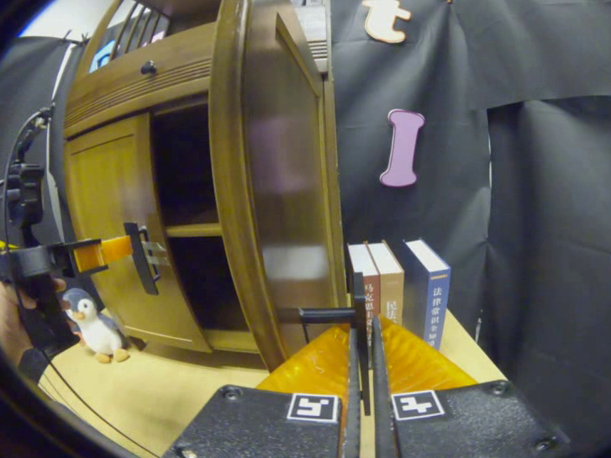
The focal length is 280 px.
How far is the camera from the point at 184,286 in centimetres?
45.8

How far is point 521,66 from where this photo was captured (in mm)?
427

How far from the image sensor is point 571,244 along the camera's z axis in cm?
40.5

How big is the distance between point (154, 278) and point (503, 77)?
107.4cm

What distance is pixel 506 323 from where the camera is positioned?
0.72 metres

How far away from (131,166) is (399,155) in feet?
2.85

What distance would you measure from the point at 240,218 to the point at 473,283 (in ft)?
3.93

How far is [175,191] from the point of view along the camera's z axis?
0.65 m

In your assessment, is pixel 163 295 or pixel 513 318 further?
pixel 513 318

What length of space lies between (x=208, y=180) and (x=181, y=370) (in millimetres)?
542

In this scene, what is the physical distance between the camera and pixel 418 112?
85.4cm

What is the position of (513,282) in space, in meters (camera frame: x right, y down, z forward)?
(0.701, 0.228, 0.706)

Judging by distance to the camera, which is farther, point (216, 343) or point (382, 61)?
point (382, 61)

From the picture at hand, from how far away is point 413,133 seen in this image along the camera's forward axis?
0.88 meters

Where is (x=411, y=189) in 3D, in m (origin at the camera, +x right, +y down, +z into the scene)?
(0.403, -0.171, 0.960)

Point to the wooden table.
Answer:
(153, 402)

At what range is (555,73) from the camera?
0.32 metres

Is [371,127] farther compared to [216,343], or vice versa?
[371,127]
